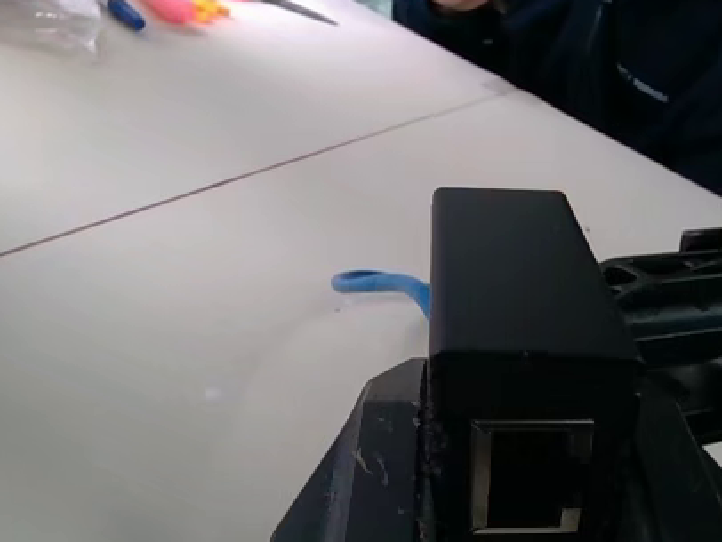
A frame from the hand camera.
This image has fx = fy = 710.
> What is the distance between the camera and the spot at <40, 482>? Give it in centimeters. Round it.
20 cm.
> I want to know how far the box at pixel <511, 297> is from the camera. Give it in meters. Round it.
0.08 m.
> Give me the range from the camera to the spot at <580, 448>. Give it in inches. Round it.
3 in.
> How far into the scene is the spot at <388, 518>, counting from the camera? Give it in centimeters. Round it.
6 cm.
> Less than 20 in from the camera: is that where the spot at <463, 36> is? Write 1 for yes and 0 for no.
0
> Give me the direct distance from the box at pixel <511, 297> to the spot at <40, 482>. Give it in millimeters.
175 mm.
